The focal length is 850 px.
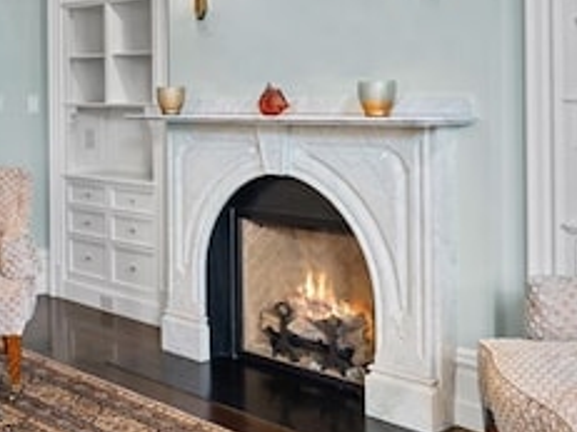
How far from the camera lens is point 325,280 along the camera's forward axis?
402 centimetres

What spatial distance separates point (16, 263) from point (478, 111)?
2.01m

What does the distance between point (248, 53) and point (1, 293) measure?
1.60m

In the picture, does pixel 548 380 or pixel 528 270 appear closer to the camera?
pixel 548 380

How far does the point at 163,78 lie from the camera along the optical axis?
448 centimetres

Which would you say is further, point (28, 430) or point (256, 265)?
point (256, 265)

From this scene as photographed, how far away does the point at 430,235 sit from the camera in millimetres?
3418

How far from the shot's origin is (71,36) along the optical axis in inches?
205

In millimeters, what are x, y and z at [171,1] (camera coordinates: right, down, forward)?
(-602, -1116, 4317)

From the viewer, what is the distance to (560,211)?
334cm

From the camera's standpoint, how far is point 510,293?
3501 millimetres

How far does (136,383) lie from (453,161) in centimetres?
164

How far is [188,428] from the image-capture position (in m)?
3.32

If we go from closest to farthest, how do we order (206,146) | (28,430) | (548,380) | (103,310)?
(548,380) → (28,430) → (206,146) → (103,310)

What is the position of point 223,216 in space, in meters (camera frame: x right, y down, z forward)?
(-0.32, 0.00, 4.14)

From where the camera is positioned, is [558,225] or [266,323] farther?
[266,323]

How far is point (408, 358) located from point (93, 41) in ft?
9.63

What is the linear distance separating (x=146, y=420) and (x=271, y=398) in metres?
0.59

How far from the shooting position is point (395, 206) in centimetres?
348

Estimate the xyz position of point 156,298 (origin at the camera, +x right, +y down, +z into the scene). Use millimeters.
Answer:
(-739, 456, 4741)

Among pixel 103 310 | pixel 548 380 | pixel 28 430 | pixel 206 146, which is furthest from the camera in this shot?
pixel 103 310

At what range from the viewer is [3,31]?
16.6 feet

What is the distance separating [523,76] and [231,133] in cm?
127
